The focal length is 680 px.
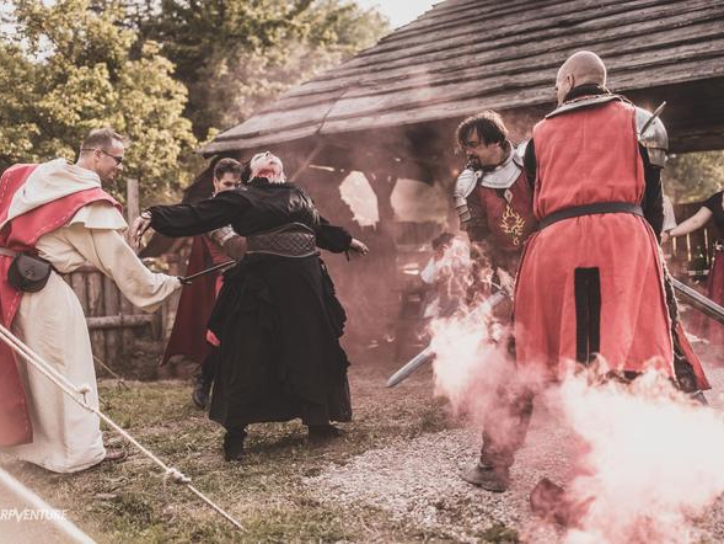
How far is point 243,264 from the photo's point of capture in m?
4.62

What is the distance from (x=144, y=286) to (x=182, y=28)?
1960 cm

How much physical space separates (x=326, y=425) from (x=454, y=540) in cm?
182

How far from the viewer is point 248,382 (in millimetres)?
4435

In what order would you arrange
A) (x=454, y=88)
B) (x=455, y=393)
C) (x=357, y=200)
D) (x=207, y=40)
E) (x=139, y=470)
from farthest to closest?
(x=207, y=40) > (x=357, y=200) > (x=454, y=88) > (x=455, y=393) > (x=139, y=470)

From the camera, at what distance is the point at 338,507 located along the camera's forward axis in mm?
3378

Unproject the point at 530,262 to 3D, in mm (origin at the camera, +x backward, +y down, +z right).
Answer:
(-3099, -42, 767)

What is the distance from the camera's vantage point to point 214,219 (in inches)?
170

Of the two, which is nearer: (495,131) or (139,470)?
(495,131)

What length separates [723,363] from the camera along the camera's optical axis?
6682mm

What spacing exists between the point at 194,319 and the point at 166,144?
11084 millimetres

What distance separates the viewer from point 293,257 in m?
4.61

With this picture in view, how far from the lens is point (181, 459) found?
14.8 feet

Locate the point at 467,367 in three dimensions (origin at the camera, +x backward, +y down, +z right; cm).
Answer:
(-553, 77, 86)

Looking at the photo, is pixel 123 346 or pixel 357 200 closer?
pixel 123 346

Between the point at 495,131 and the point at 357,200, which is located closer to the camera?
the point at 495,131

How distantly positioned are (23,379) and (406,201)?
13.1m

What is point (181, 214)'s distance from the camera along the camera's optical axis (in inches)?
164

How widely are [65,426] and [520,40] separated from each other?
6.77m

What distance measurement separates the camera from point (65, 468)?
14.1ft

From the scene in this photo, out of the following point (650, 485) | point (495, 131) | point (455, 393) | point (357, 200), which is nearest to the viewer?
point (650, 485)

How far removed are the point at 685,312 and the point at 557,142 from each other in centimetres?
594

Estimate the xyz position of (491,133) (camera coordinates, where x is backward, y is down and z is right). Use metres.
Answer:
(-3.68, -0.75, 0.70)
